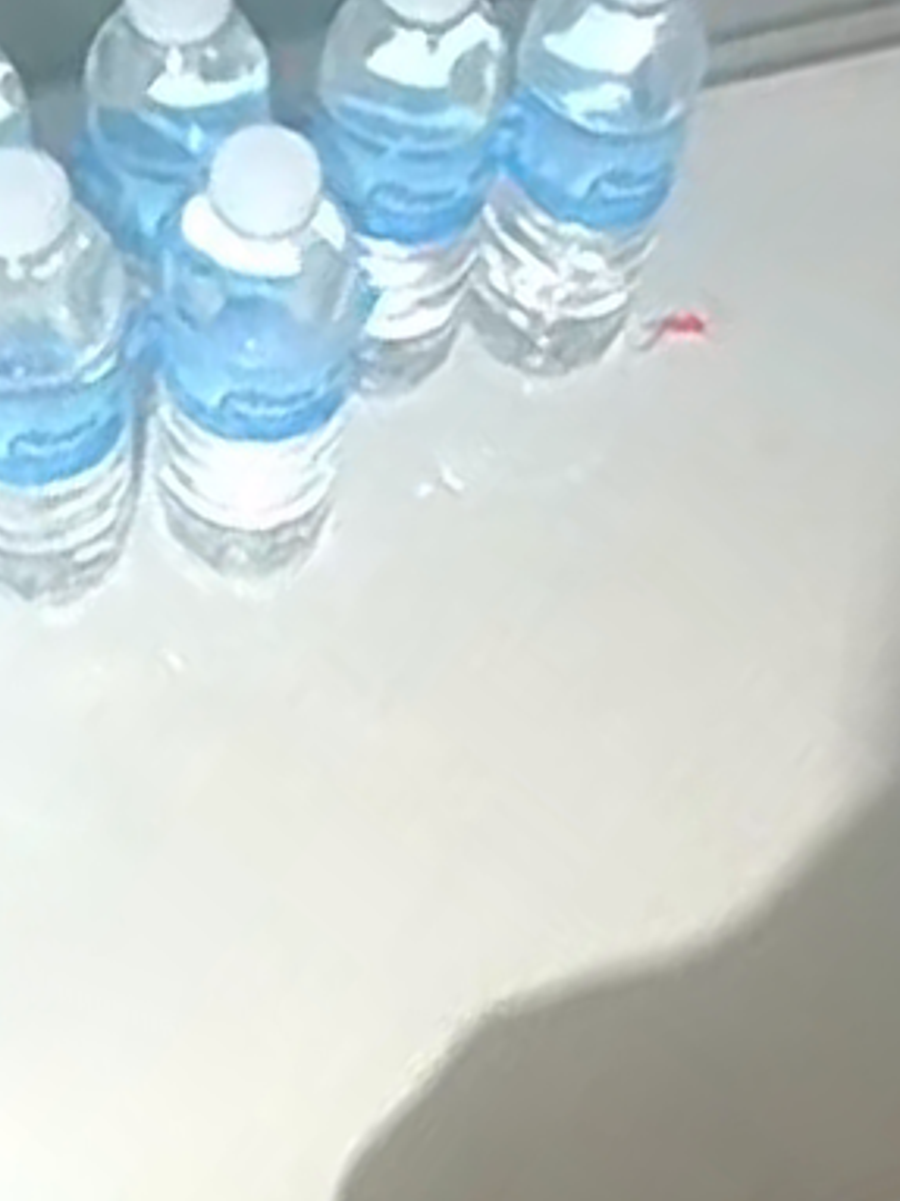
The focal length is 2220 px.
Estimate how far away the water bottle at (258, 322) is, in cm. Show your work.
Endpoints: (288, 126), (219, 569)
Physical size ≈ 14.4 cm
Size in pixels = √((288 − 219)² + (569 − 126)²) = 448 px
Depth = focal length × physical size / size in pixels = 2220 × 14.4 / 448 = 71.4 cm
